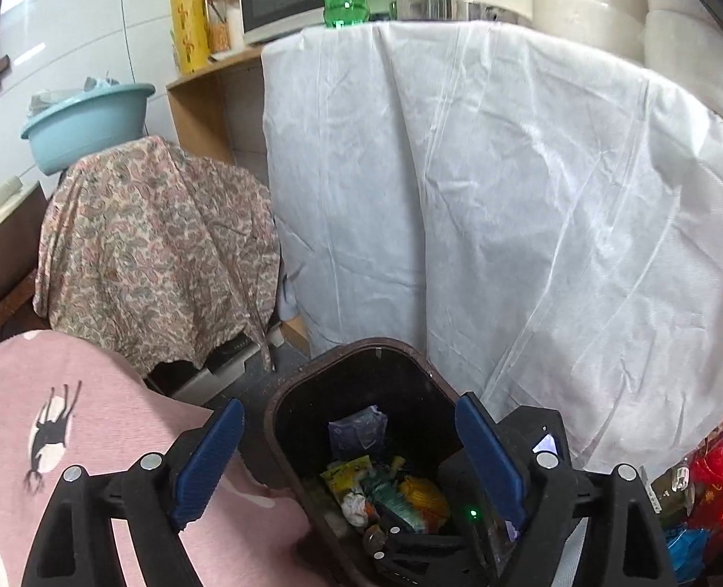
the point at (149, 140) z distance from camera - 45.0 centimeters
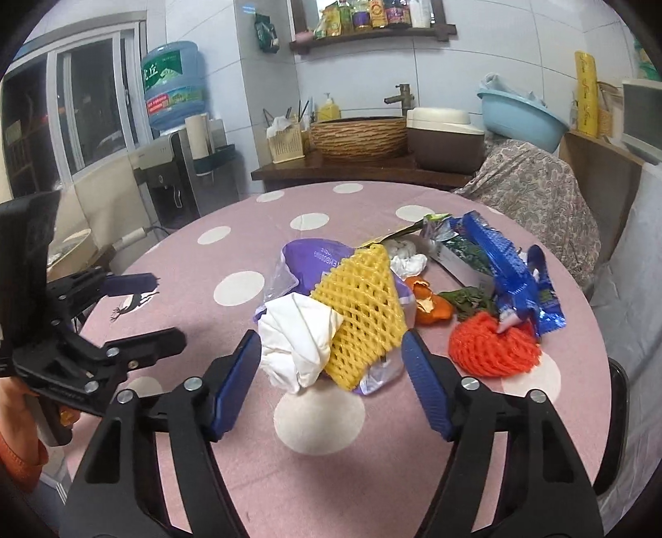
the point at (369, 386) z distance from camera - 16.8 centimeters
